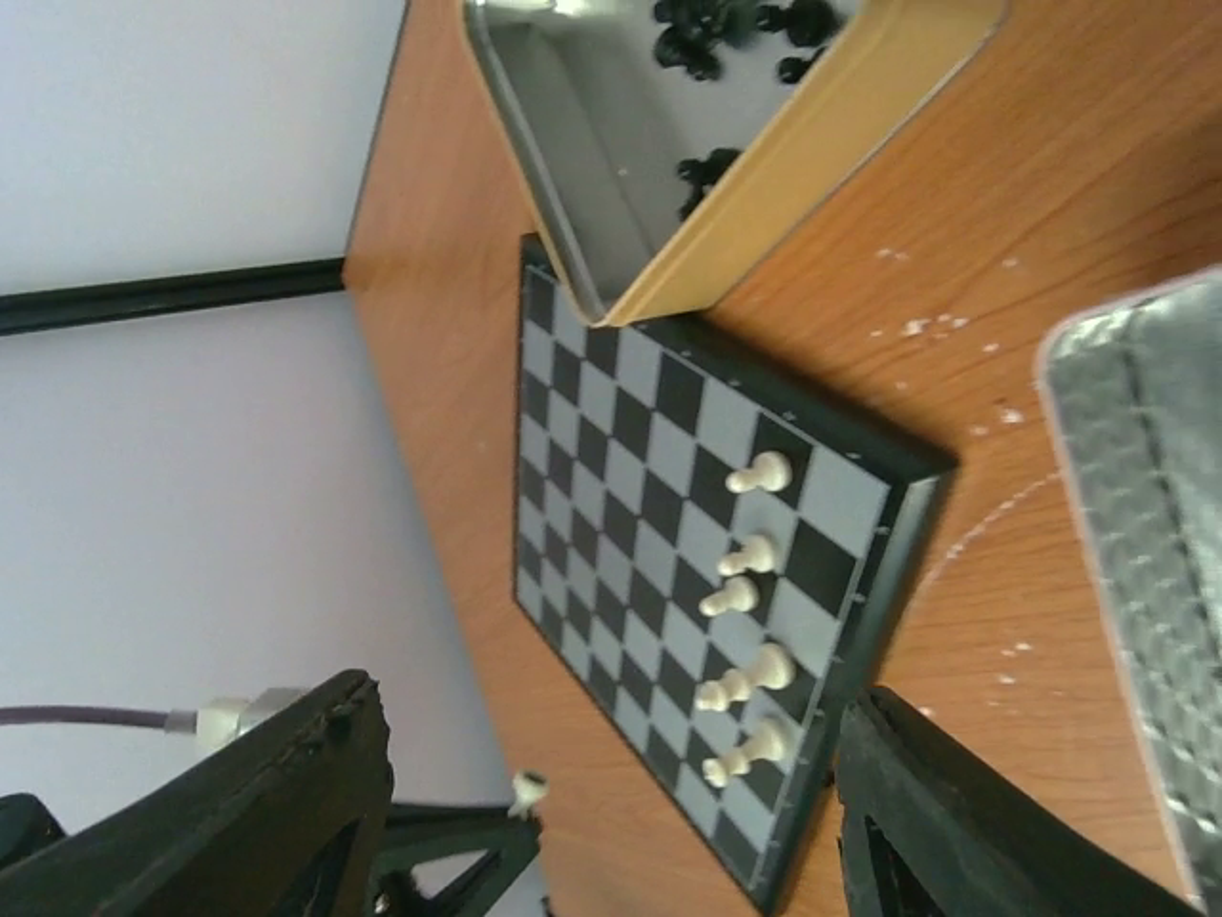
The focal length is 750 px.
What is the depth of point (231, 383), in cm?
80.0
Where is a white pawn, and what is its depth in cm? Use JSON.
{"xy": [770, 472], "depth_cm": 29.2}
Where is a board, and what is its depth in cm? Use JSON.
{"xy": [638, 415], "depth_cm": 37.2}
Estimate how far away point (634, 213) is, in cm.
35.6
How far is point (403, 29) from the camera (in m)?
0.567
